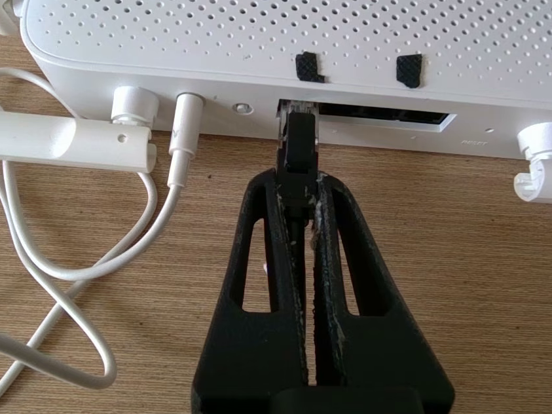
Pixel (527,190) lies at roughly 0.137 m from the camera.
Pixel (436,126) and pixel (278,37) sit about 0.059 m from each other.
Seen from the camera, pixel (278,37) lies at a depth of 0.127 m.
Seen from the camera, pixel (98,42) lies at a depth of 0.120 m.
In the real scene, pixel (527,190) and pixel (461,96) are separated by 0.038 m, point to point.
